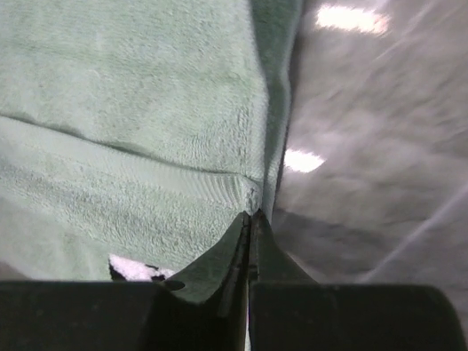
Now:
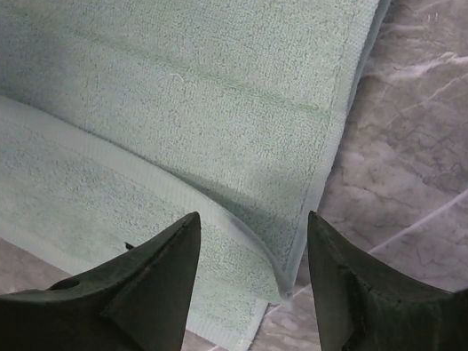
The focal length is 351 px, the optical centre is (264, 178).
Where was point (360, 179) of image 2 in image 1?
[346, 165]
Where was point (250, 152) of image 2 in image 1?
moved
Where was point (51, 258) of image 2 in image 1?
hidden
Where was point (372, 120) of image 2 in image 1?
[339, 85]
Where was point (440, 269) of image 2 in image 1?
out of view
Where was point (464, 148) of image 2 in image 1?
out of view
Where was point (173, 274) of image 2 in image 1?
on the gripper
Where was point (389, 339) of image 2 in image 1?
on the gripper
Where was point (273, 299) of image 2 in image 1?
hidden
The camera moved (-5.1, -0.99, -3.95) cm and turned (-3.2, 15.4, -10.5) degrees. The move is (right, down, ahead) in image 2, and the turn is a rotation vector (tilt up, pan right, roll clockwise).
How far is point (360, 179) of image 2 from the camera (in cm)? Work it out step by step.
Same point in image 1: (346, 165)
Lens distortion: small
Without the rotation = (346, 165) rotated by (3.2, -15.4, 10.5) degrees = (254, 152)
Disparity in x = 254 - 360 = -106 px
Pixels from centre = 254 - 264 = -10 px
Depth = (focal length * move right - pixels from centre * move ahead) / disparity = (351 * (-5.1) - (-10) * (-3.95)) / (-106) = (-1790.1 - 39.5) / (-106) = -1829.6 / (-106) = 17.3 cm
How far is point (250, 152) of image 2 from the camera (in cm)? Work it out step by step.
Same point in image 1: it moved, so can't triangulate
Depth by eye ≈ 17.5 cm
